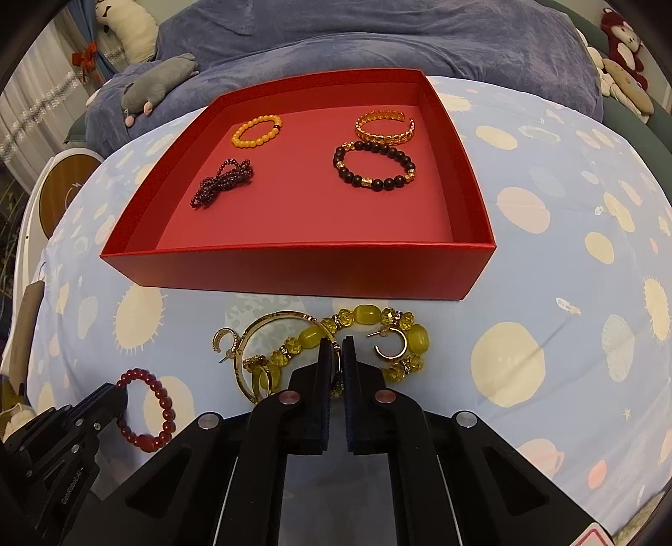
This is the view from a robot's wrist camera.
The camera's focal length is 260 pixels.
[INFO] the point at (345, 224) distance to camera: 16.5 cm
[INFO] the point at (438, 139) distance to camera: 16.9 cm
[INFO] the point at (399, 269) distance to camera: 10.8 cm
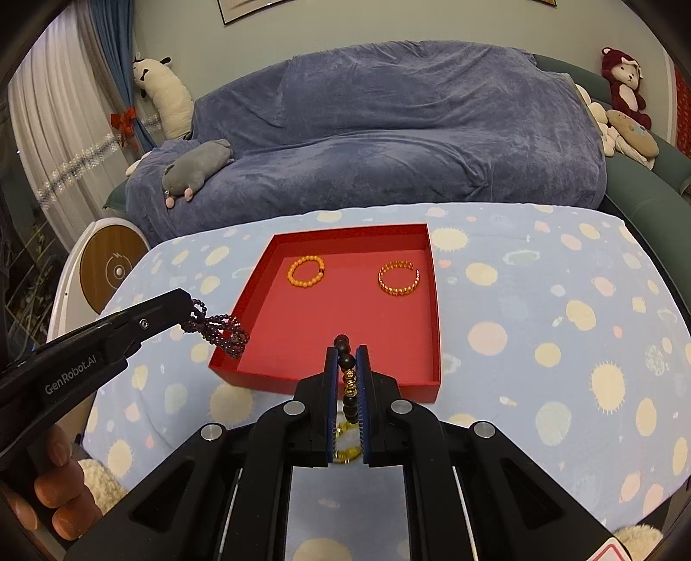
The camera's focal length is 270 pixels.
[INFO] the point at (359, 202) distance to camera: 90.5 cm
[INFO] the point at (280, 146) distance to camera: 122.2 cm
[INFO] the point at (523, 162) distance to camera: 72.6 cm
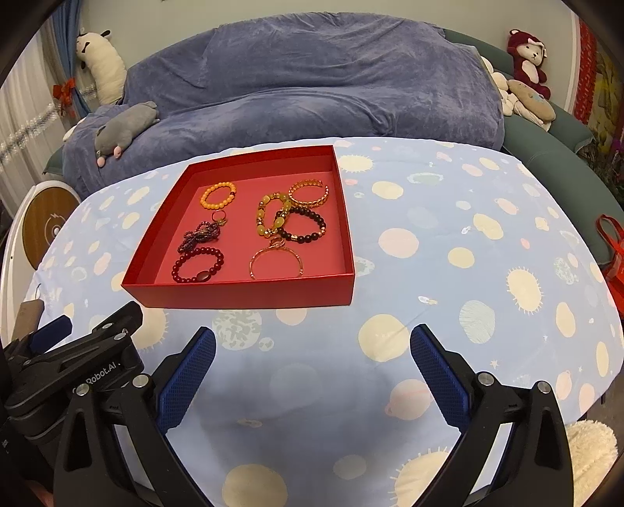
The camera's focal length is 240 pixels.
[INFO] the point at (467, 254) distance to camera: 24.8 cm
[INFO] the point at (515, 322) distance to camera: 18.7 cm
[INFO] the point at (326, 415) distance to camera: 16.3 cm
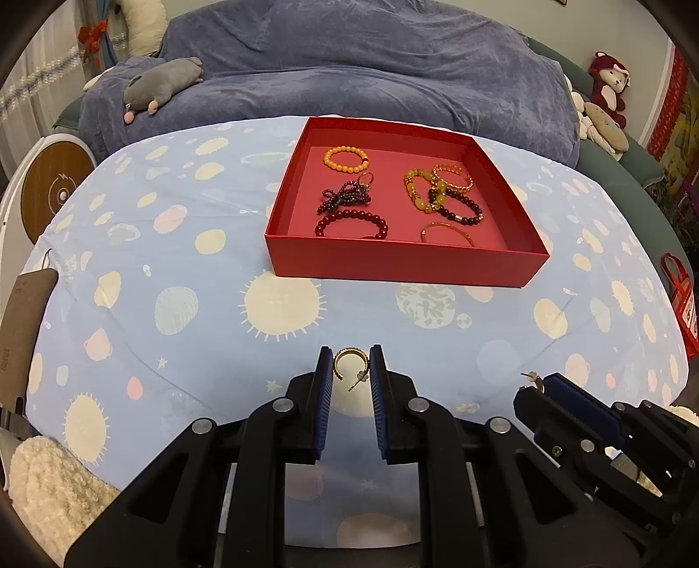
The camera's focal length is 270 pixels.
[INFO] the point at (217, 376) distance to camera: 16.8 cm
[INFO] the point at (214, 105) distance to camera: 70.0 cm
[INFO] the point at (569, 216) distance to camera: 32.5 cm
